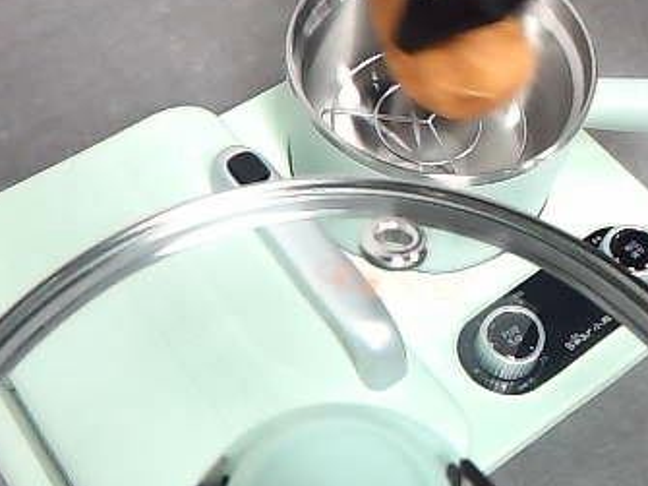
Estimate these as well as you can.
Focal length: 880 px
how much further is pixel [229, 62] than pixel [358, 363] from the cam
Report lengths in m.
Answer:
0.223 m
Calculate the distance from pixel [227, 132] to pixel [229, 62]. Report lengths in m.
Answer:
0.151 m
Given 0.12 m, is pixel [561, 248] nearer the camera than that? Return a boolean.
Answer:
false
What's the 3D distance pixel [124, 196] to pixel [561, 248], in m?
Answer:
0.325 m
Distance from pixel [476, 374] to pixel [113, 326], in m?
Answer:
0.183 m
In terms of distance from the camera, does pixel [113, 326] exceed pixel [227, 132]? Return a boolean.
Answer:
false
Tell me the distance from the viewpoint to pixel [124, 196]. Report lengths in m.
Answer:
0.462 m
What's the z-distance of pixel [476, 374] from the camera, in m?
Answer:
0.445 m
